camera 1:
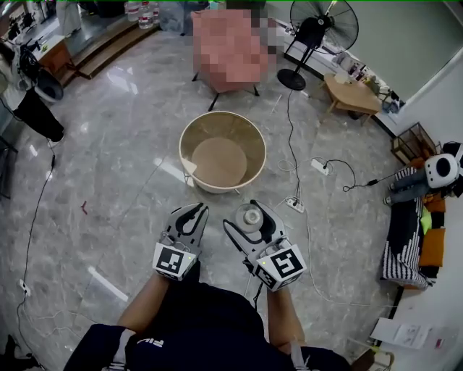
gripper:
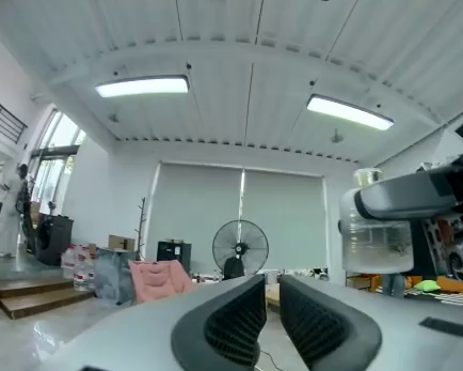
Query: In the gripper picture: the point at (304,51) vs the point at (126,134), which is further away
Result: the point at (126,134)
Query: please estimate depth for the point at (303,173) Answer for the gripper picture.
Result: around 314 cm
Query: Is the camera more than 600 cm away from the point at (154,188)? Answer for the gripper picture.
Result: no
